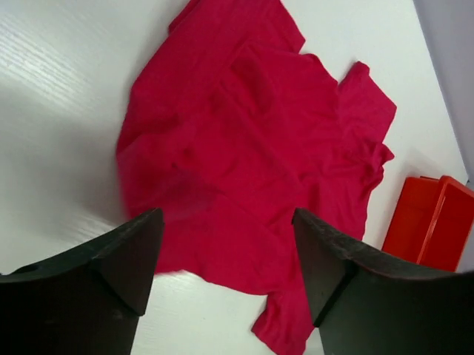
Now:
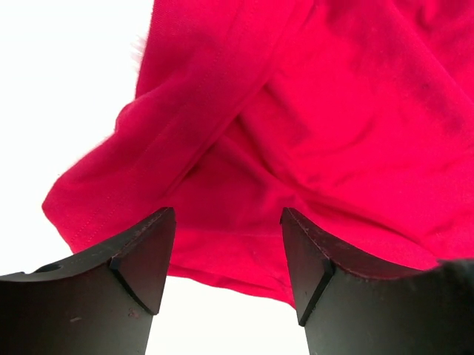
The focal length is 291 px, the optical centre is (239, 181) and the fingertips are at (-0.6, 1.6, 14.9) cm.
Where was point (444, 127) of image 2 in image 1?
[266, 164]
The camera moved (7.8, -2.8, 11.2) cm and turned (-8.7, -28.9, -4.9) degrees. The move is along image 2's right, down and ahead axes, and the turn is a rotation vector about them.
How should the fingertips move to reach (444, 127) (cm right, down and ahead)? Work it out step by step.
Match in image 1: (266, 164)
Lens distortion: small
Corrected for the turn = (266, 164) rotated by (8.7, 28.9, 4.9) degrees = (444, 120)
Shift in y = 120 - 127 = -7 px, too small to triangulate
Depth: about 18.0 cm
Right of the camera: about 12.9 cm
Down from the camera: about -3.4 cm
From the fingertips = (right, down, depth) - fingertips = (12.9, -3.4, 18.0) - (-0.6, 1.6, 14.9) = (13.5, -5.0, 3.1) cm
Is that point where the fingertips would close? no
